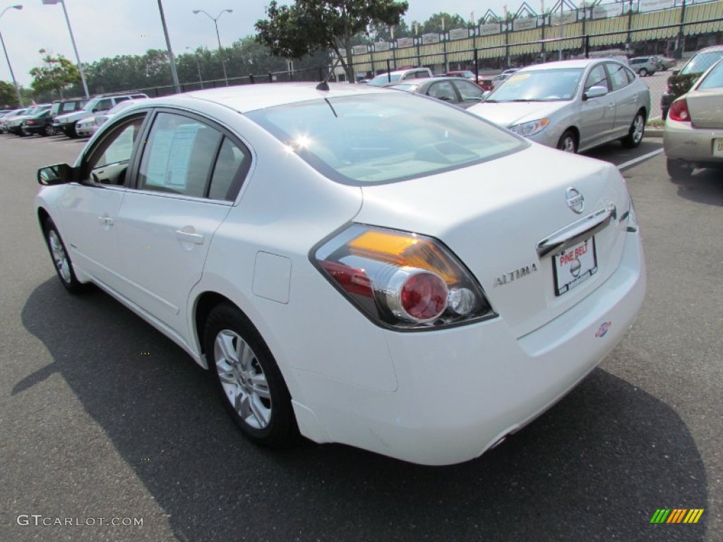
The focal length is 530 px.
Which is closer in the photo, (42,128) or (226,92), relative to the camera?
(226,92)

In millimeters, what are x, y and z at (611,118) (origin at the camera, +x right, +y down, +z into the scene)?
(3985, -2434, 8391)

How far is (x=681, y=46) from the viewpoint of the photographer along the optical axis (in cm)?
5478

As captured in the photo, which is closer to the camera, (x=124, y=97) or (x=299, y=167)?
(x=299, y=167)

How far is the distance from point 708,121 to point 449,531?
5916 millimetres

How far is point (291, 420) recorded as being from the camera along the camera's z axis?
2.24m

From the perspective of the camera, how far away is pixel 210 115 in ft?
8.34

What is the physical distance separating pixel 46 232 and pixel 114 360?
2.05 metres

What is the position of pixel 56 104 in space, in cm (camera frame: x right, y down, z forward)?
(-1716, -934, 2961)

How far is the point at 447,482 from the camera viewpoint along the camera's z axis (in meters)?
2.20

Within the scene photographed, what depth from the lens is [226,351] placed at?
2447 millimetres

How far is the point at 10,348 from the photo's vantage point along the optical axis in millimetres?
3754

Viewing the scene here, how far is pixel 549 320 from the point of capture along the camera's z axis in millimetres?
1949

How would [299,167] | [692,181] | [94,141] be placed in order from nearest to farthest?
[299,167], [94,141], [692,181]

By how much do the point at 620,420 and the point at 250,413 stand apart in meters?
1.73

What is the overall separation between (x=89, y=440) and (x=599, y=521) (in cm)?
237

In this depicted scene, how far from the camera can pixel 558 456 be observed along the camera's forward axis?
7.48 feet

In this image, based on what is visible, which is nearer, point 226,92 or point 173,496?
point 173,496

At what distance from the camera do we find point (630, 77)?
9.11 m

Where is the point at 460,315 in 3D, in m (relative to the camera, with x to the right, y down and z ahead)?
(0.32, 0.14, 1.68)

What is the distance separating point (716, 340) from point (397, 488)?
7.11ft

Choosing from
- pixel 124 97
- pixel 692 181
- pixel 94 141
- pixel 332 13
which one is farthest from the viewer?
pixel 332 13

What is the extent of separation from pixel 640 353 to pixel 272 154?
7.65 feet
